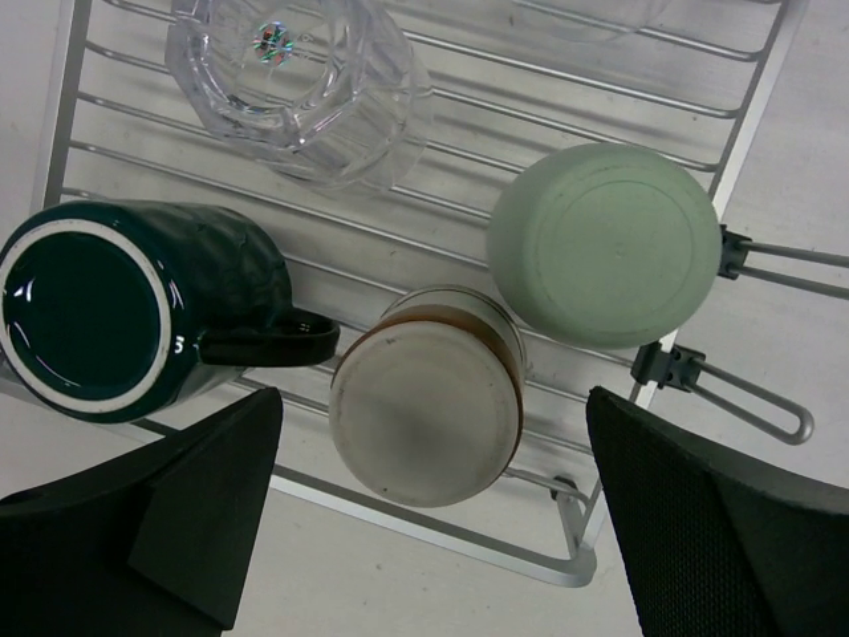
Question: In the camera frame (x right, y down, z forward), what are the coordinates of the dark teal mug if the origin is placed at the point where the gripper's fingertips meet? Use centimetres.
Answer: (-10.1, -2.6, 3.0)

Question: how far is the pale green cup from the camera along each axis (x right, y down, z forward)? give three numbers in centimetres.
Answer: (4.5, -2.3, 13.8)

